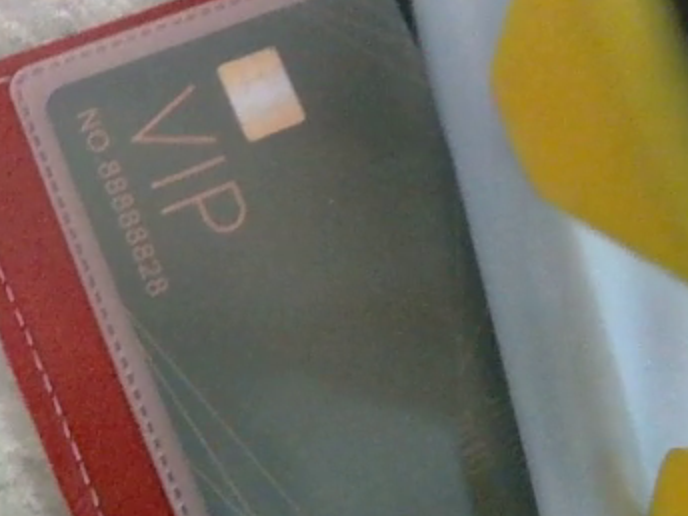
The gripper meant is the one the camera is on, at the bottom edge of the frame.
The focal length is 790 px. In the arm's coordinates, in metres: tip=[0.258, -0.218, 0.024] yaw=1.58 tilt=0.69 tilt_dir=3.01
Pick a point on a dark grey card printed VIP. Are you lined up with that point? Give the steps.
Dark grey card printed VIP: pixel (299, 319)
Going straight down, the gripper lands at: (253, 488)
Gap right in the image ≈ 0.006 m
Gap up in the image ≈ 0.021 m
Image right, in the arm's axes = (cos(yaw), sin(yaw)) = (cos(1.58), sin(1.58)) = (-0.009, 1.000)
Image up, in the arm's axes = (-sin(yaw), cos(yaw)) = (-1.000, -0.009)
Move = gap right × image right + gap up × image up = 0.006 × (-0.009, 1.000) + 0.021 × (-1.000, -0.009) = (-0.021, 0.006) m
Target = tip + move = (0.258, -0.218) + (-0.021, 0.006) = (0.237, -0.212) m
Distance to move = √((-0.021)² + 0.006²) = 0.022 m
Lined up (within 0.02 m)? 0.022 ≥ 0.02, so no
